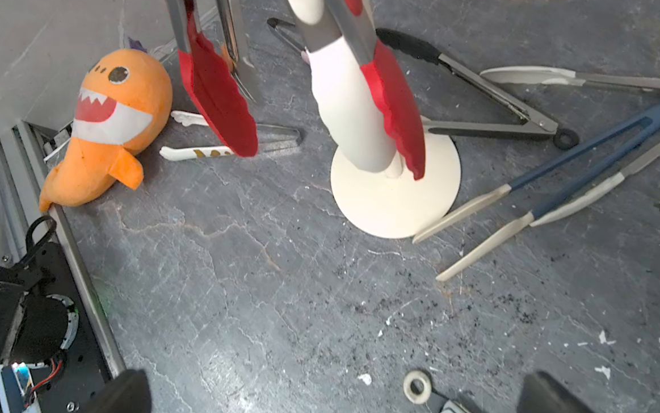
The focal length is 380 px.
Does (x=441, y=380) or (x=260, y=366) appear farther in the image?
(x=260, y=366)

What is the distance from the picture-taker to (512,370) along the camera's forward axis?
336 mm

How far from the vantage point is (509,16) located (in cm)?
43.8

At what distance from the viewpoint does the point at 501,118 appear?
405 mm

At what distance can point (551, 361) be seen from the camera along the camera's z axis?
33.1cm

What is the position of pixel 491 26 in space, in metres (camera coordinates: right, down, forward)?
(0.197, -0.204, 0.439)

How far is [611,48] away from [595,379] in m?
0.32

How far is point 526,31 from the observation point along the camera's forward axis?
428mm

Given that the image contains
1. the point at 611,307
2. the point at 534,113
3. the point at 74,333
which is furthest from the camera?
the point at 74,333

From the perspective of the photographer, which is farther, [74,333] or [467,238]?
[74,333]

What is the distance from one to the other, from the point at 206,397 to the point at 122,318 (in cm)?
13.2

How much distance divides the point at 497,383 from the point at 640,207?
20.2cm

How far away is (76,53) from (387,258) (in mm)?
535

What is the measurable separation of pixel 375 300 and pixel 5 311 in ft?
1.09

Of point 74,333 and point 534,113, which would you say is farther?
point 74,333

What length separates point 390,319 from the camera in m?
0.37

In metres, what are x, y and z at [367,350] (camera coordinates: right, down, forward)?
(0.036, 0.123, 0.369)

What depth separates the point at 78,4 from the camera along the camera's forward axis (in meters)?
0.52

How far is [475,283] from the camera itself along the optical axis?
0.36 m

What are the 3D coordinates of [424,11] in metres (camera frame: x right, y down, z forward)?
(0.122, -0.235, 0.469)

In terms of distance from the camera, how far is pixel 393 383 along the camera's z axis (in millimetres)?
356

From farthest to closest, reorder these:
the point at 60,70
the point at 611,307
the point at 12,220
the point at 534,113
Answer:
the point at 60,70 → the point at 12,220 → the point at 534,113 → the point at 611,307

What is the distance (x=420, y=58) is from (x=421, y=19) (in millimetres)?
58
